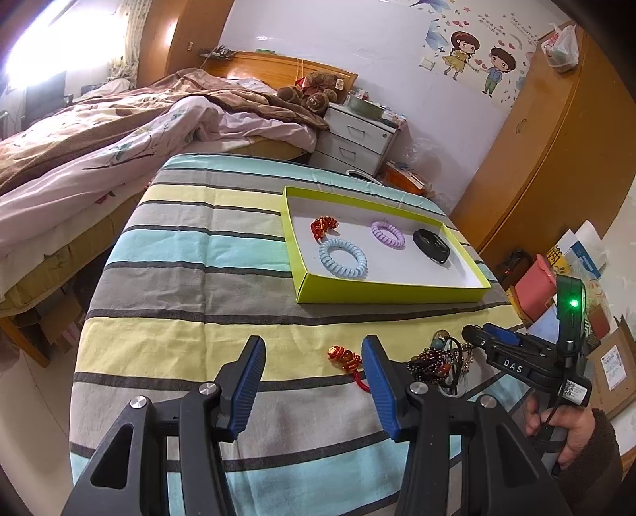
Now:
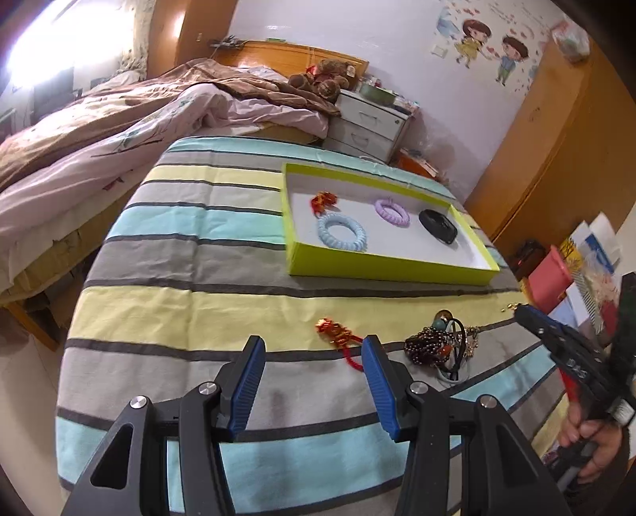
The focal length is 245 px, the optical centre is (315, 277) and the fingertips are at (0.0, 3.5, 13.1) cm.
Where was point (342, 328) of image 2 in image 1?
[352, 354]
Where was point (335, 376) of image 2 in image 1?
[347, 399]
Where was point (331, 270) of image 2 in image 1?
[337, 298]
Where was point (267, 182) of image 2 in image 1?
[267, 205]
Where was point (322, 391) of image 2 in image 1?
[336, 415]
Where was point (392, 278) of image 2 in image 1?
[392, 302]
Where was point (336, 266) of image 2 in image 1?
[341, 294]
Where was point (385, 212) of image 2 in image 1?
[382, 235]
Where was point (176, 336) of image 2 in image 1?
[193, 370]
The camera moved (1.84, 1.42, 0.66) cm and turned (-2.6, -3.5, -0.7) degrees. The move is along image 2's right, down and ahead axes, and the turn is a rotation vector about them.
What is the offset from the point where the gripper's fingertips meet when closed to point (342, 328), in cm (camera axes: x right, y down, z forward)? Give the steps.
In image 1: (352, 354)
Lens distortion: small
Without the rotation = (352, 354) rotated by (2.6, 3.5, 0.7) degrees = (366, 343)
Parallax in x = 366 - 342 = 24 px
Pixels from centre = 366 - 315 = 51 px
Depth = (focal length * move right - pixels from centre * move ahead) / parallax = (245 * 1.84 - 51 * 0.66) / 24 = (450.8 - 33.66) / 24 = 417.14 / 24 = 17.4 cm
Right of the camera = (x - centre x) * depth / focal length = (342 - 315) * 17.4 / 245 = 1.9 cm
Down from the camera = (y - centre y) * depth / focal length = (328 - 277) * 17.4 / 245 = 3.6 cm
Offset = (right, down, depth) - fingertips = (1.9, 3.6, 17.4) - (0.0, 3.5, 13.1) = (1.9, 0.1, 4.3) cm
If I closed now, would that point be between the fingertips? no
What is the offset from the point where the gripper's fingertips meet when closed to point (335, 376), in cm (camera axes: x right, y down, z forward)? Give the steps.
In image 1: (347, 399)
Lens distortion: too large to triangulate
Estimated depth ≈ 15.4 cm
Right of the camera ≈ 1.3 cm
Down from the camera ≈ 6.6 cm
Offset = (right, down, depth) - fingertips = (1.3, 6.6, 15.4) - (0.0, 3.5, 13.1) = (1.3, 3.1, 2.3) cm
If I closed now, would that point be between the fingertips? no
